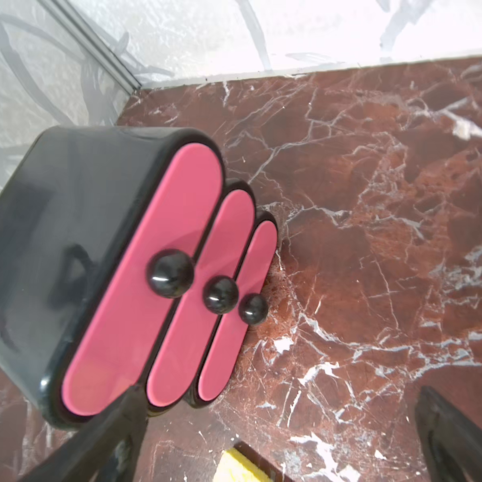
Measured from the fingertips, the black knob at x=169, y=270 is 10.9 centimeters away.
